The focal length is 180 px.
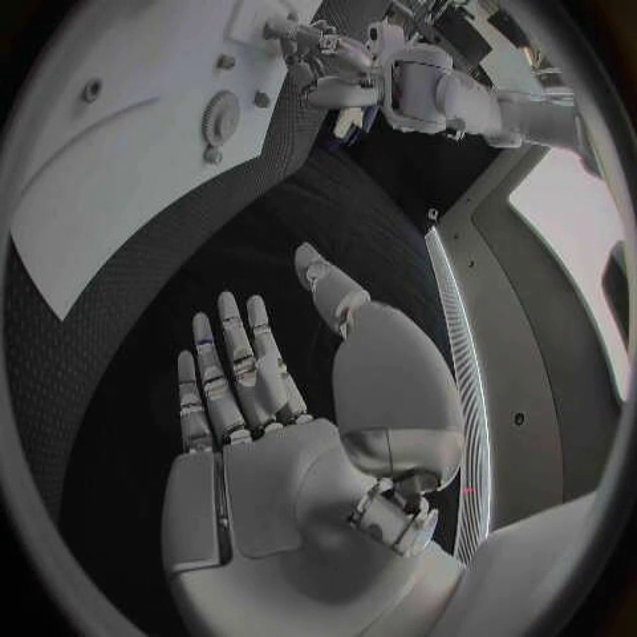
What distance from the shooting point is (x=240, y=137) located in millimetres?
221

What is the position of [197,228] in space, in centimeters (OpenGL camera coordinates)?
(-21.0, 13.0, -26.5)

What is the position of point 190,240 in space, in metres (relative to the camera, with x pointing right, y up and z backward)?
(-0.220, 0.112, -0.262)

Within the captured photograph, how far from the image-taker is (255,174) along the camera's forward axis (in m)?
0.358

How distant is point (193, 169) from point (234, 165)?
0.345 ft

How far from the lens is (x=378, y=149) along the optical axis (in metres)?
2.051

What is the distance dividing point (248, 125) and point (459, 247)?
2.721 m

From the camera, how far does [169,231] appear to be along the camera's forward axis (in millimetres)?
196

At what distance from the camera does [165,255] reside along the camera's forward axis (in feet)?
0.692

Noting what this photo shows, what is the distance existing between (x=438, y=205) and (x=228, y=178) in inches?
130.12

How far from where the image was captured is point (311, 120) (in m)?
0.427

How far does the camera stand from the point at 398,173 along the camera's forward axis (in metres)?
2.189

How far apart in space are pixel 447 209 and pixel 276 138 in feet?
10.836

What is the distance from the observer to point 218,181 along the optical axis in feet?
0.808

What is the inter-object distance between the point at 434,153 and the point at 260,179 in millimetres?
3019

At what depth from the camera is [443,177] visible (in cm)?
204.8

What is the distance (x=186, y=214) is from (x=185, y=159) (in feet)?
0.268

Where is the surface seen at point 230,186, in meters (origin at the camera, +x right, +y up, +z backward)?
(-0.163, 0.208, -0.291)
